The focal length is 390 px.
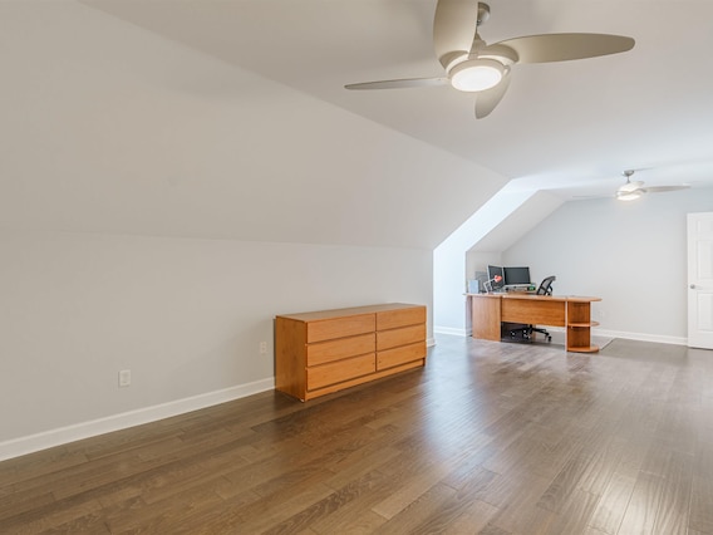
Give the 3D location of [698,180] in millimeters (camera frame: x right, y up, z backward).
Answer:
(4844, 1235, -5405)

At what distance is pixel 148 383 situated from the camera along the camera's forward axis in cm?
315

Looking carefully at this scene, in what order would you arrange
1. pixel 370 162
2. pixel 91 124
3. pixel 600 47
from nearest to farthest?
pixel 600 47 < pixel 91 124 < pixel 370 162

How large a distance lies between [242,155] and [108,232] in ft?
3.85

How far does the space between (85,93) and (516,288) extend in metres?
6.65

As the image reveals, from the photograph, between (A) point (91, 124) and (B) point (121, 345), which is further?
(B) point (121, 345)

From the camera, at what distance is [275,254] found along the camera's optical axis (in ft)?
13.1

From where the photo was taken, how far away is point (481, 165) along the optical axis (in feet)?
15.0

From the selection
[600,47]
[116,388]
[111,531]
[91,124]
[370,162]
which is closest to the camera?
[600,47]

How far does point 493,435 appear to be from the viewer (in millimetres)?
2852

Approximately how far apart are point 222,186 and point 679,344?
22.9 ft

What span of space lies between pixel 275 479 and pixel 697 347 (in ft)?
21.5

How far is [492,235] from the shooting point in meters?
6.84

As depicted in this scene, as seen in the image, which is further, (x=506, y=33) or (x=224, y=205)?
(x=224, y=205)

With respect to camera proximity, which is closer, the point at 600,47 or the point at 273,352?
the point at 600,47

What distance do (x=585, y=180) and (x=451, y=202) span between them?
2.01 m

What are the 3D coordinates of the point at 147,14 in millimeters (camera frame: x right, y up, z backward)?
(-1000, 1211, -1863)

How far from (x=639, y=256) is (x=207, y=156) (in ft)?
22.6

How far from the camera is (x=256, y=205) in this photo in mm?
3450

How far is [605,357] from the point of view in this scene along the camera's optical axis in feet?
17.1

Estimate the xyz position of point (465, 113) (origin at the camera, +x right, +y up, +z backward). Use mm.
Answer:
(859, 1216, -3044)

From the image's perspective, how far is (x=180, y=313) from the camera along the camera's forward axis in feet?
10.9

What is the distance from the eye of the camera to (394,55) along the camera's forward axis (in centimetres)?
220
